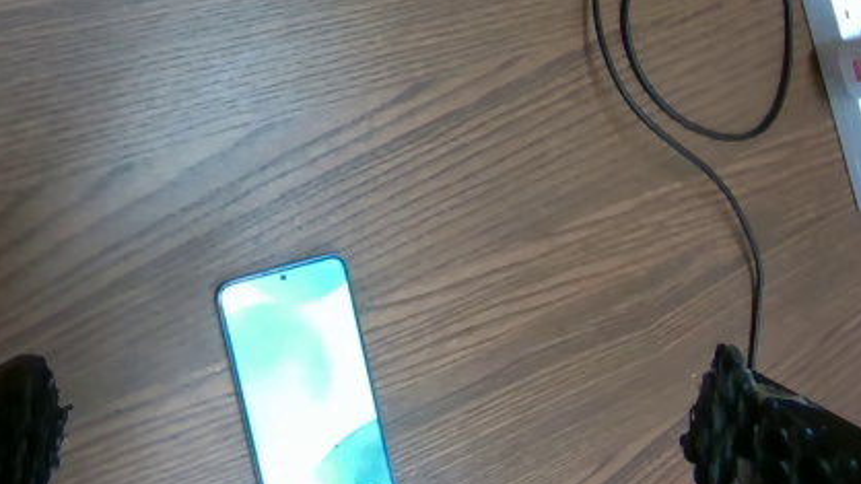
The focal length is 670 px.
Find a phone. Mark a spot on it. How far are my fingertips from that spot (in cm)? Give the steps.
Where the fingertips would meet: pixel (382, 394), depth ≈ 9.5 cm
Phone: pixel (285, 307), depth ≈ 37.7 cm
Forward = object depth − fingertip depth = 37.7 − 9.5 = 28.2 cm
Right of the fingertips ≈ -5.8 cm
Down from the fingertips ≈ 5.1 cm
Straight-line distance = √(forward² + right² + down²) = √(28.2² + (-5.8)² + 5.1²) = 29.2 cm
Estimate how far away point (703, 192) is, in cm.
50.5
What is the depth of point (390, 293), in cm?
40.9
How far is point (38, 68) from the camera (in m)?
0.345
